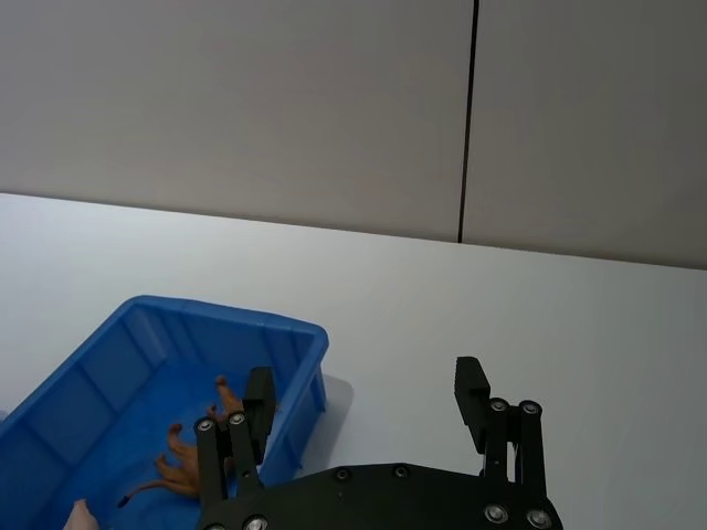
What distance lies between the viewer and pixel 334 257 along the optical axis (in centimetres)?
49.5

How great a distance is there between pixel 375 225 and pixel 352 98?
0.15 metres

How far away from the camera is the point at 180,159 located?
564 millimetres

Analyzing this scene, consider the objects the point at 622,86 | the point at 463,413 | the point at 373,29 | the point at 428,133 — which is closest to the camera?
the point at 463,413

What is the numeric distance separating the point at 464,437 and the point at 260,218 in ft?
1.26

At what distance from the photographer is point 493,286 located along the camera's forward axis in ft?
1.42

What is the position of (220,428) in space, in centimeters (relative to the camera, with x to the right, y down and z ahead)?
(-4.4, 5.5, 14.6)

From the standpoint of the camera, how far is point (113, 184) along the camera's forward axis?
0.63 m

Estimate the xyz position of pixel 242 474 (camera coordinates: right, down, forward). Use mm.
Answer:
(-33, 63, 130)

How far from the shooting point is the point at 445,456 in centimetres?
30.3

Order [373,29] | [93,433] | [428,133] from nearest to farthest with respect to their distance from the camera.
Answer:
[93,433] < [373,29] < [428,133]

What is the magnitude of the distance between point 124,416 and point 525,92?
43.8 cm

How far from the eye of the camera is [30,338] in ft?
1.45

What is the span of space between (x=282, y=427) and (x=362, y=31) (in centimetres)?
34.7

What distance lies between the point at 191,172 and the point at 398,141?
0.28 meters

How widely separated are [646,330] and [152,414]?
0.42 m

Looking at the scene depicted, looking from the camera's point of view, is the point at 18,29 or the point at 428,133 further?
the point at 18,29

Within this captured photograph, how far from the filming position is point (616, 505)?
26.8cm

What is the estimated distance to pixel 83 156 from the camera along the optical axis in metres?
0.61

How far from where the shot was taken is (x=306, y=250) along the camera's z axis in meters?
0.51

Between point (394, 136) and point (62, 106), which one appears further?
point (62, 106)

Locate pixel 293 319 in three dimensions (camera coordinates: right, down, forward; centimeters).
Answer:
(-4.3, 4.0, 32.1)
